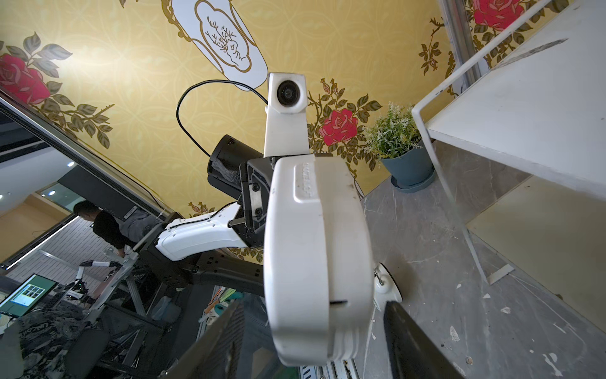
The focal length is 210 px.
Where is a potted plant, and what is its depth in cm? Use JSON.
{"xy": [394, 141], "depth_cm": 57.0}
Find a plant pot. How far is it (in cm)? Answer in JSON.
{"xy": [411, 169], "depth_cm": 57.9}
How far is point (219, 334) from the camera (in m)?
0.08
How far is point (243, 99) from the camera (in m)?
0.61
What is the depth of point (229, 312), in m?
0.09
